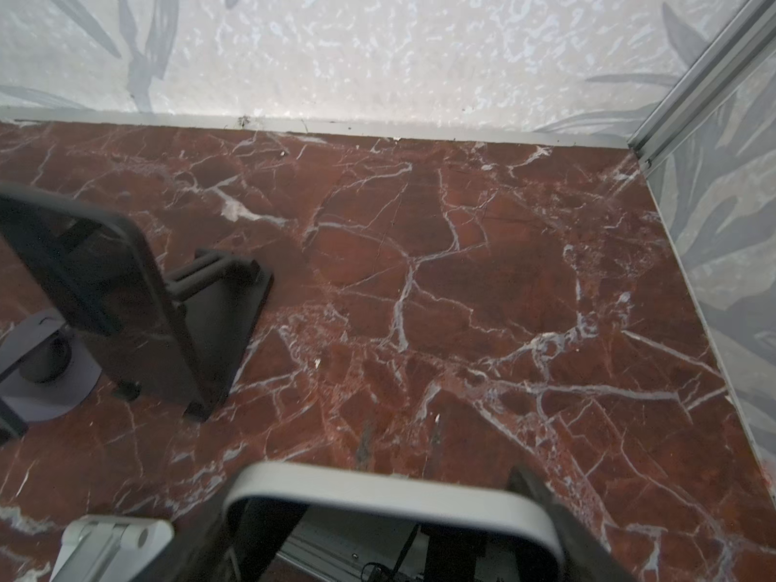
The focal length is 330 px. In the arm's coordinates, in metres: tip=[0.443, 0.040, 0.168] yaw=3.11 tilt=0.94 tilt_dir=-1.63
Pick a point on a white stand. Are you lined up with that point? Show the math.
White stand: at (110, 546)
Where the gripper would land, going straight down: (374, 481)
Error right in the image: about -0.148 m
Error up in the image: about -0.033 m
Image right, in the arm's axes = (cos(yaw), sin(yaw)) = (cos(3.11), sin(3.11)) = (-1.000, 0.032)
Image up, in the arm's axes = (-sin(yaw), cos(yaw)) = (-0.032, -1.000)
Move = error right * image right + error up * image up = -0.148 * (-1.000, 0.032) + (-0.033) * (-0.032, -1.000) = (0.149, 0.028) m
Target = tip + move = (0.443, 0.040) + (0.149, 0.028) = (0.592, 0.068) m
Length of the move = sqrt(0.149^2 + 0.028^2) = 0.152 m
Lined up (within 0.02 m)? 0.152 >= 0.02, so no
